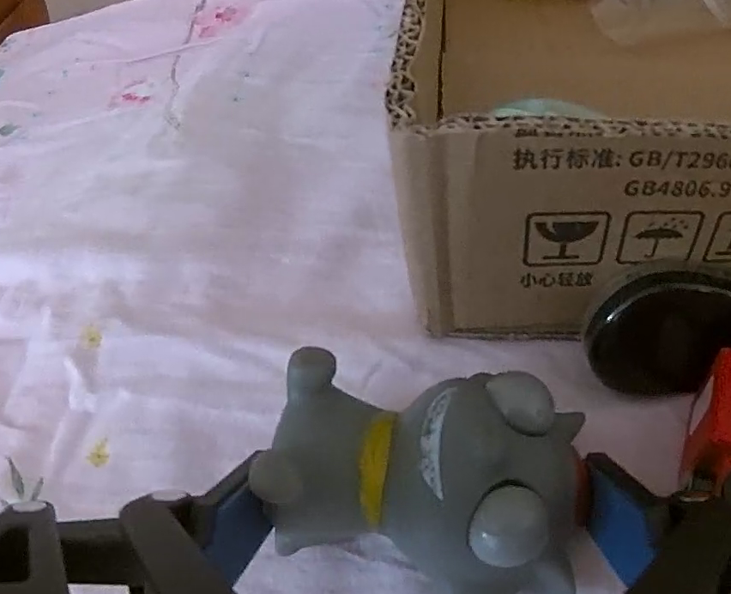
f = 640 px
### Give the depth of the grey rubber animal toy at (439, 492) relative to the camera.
0.117m.

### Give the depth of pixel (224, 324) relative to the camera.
0.193m.

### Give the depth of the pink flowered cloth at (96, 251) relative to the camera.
0.219m.

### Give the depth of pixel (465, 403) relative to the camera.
0.125m.

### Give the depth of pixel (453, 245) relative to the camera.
0.153m.

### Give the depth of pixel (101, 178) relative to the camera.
0.247m.

